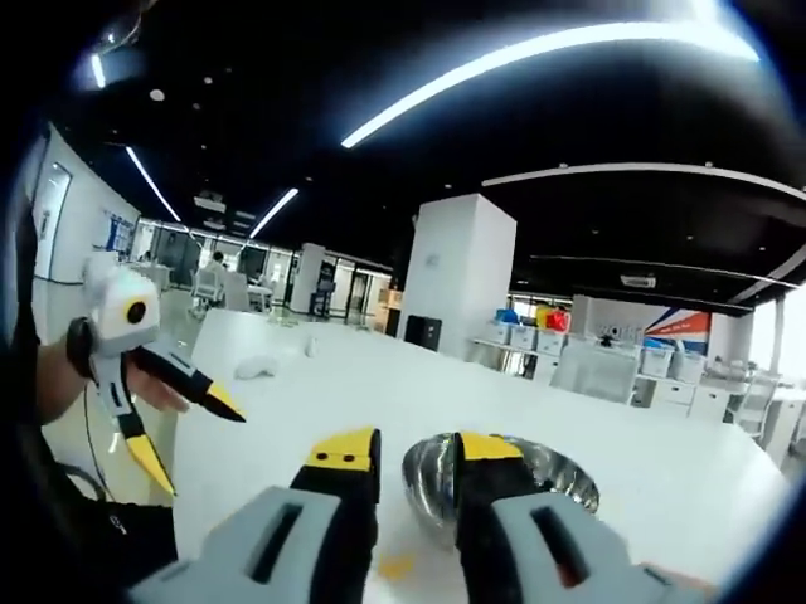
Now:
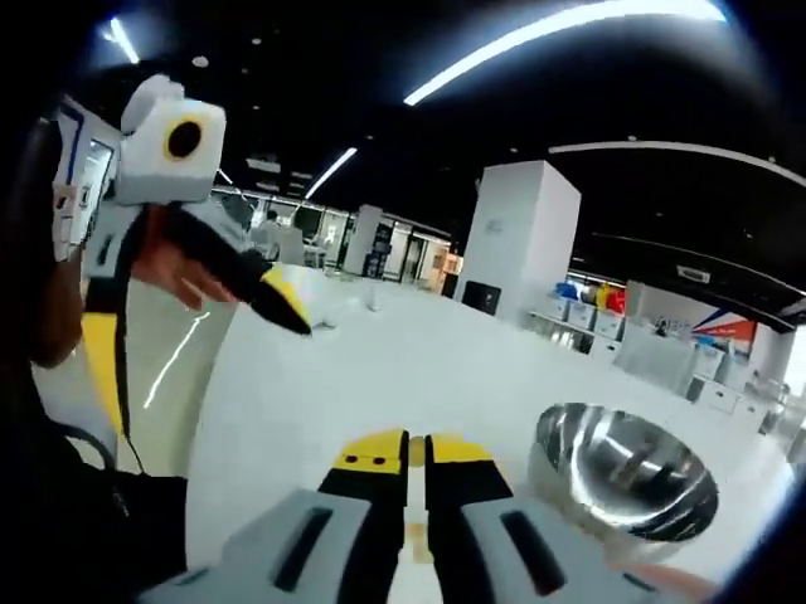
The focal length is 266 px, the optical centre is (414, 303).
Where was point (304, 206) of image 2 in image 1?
[249, 246]
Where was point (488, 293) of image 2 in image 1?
[429, 326]
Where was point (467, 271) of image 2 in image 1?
[408, 305]
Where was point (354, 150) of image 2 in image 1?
[295, 191]
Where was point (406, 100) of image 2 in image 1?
[343, 142]
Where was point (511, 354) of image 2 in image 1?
[438, 388]
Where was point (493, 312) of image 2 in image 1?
[435, 346]
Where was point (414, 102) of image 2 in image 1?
[351, 145]
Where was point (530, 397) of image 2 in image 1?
[447, 426]
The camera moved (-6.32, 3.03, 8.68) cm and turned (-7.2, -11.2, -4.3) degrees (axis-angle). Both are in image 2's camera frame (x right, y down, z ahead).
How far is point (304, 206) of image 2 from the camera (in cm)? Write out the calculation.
Match in image 1: (249, 246)
Lens distortion: too large to triangulate
Depth ~ 594.9 cm
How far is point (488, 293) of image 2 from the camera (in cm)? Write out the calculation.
Match in image 1: (429, 326)
Lens distortion: small
Corrected for the turn = (429, 326) rotated by (7.2, 11.2, 4.3) degrees = (482, 296)
Parallax in x = 482 - 488 = -6 px, too small to triangulate
Depth ~ 279.4 cm
